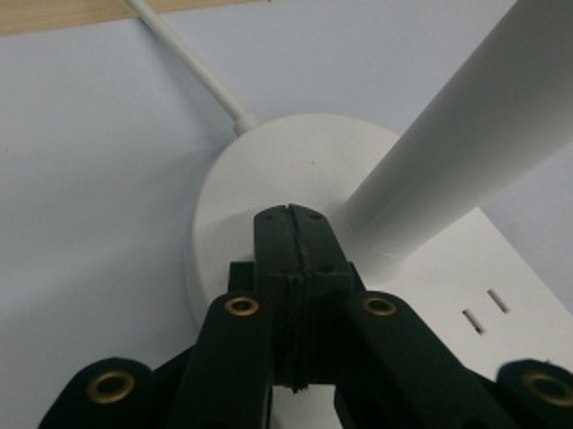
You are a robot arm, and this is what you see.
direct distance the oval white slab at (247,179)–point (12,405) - 9.2 cm
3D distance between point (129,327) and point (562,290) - 17.5 cm
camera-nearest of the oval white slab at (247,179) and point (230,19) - the oval white slab at (247,179)
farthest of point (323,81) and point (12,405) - point (323,81)
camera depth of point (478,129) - 7.1 cm
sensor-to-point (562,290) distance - 18.1 cm
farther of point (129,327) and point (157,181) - point (157,181)
